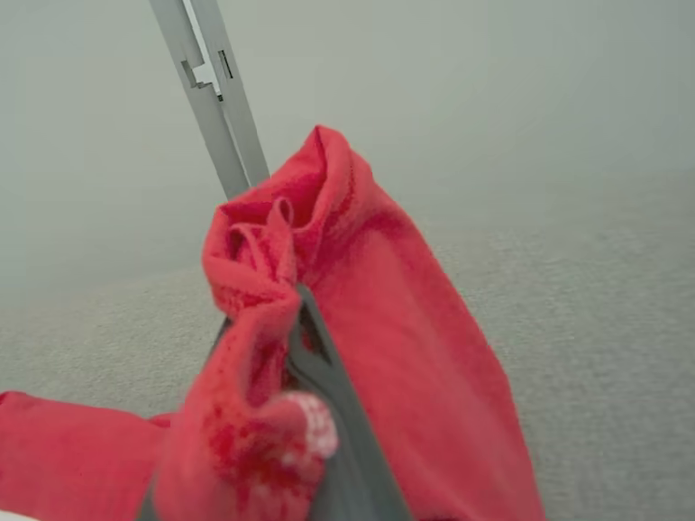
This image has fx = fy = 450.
Q: Depth ordering question: the point at <118, 172> in front of the point at <55, 351> relative to the camera? Answer yes or no.
A: no
Q: the depth at the point at <430, 50>? I need it in mm.
A: 563
Q: Who's farther from the camera here, the point at <544, 437> or the point at <142, 36>?
A: point at <142, 36>
Q: How long would a straight line from the point at <142, 36> to the point at <194, 59> be? I need it in mm.
A: 72
Q: What distance separates the point at <194, 59> from the camera? I need it in mm.
A: 553
Q: Now find how far the point at <36, 228> is from the point at <544, 437>. I need it in mm.
A: 780
Q: What depth would a depth sensor at the camera report for the point at <36, 228>? I need it in mm.
A: 673
